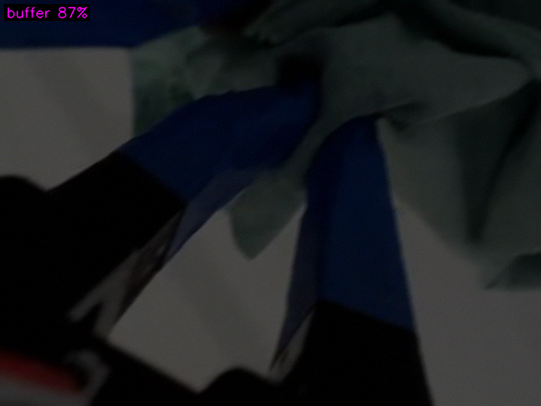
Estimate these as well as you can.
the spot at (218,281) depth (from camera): 15.7in
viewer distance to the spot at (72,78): 17.1in
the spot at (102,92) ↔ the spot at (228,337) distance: 6.3in
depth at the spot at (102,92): 16.5in
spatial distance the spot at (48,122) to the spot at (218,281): 6.5in
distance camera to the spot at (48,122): 18.3in
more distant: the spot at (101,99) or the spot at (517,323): the spot at (101,99)
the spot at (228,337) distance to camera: 16.1in
